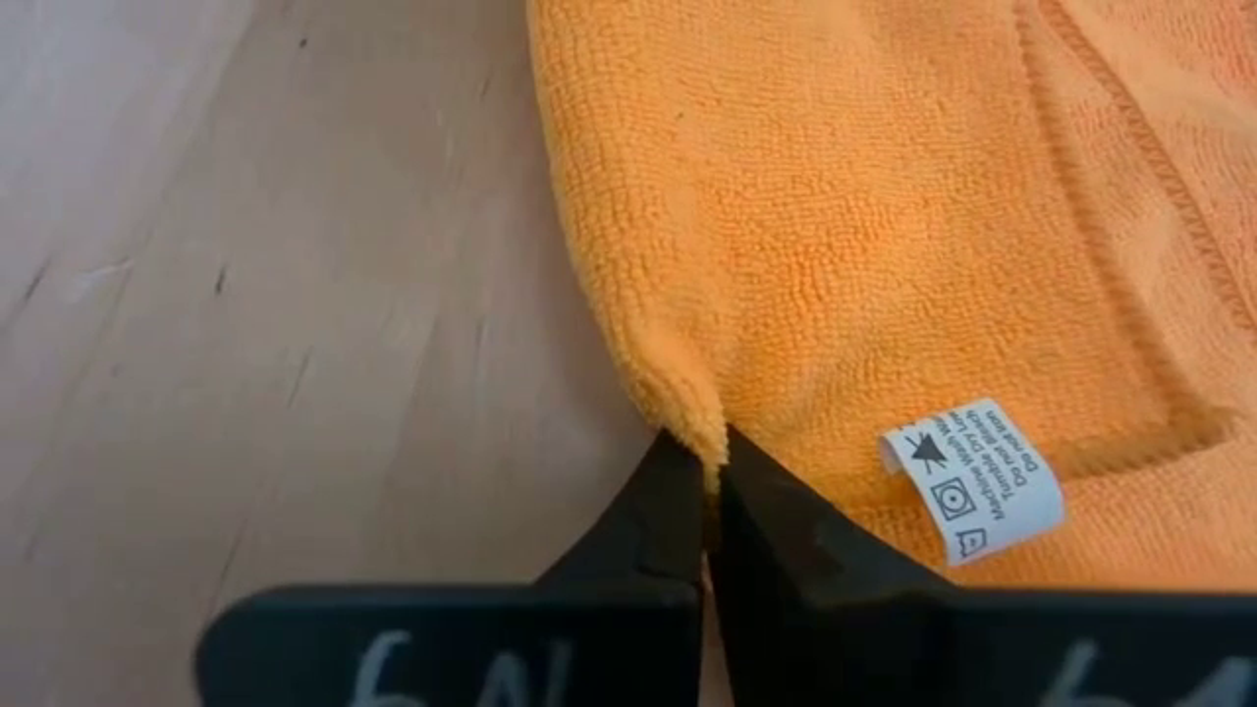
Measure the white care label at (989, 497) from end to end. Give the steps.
Real size ≈ 2.5 cm
Edge pixels: (939, 413), (1016, 543)
Apparent size = sqrt((1016 - 939)^2 + (543 - 413)^2) = 151 px
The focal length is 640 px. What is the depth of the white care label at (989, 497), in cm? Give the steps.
Depth = focal length * real size / apparent size = 640 * 2.5 / 151 = 10.6 cm
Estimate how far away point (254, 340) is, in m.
0.100
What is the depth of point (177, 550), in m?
0.091
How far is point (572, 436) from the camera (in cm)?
10.8
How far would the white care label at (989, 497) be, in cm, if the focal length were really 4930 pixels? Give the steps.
Depth = focal length * real size / apparent size = 4930 * 2.5 / 151 = 81.6 cm
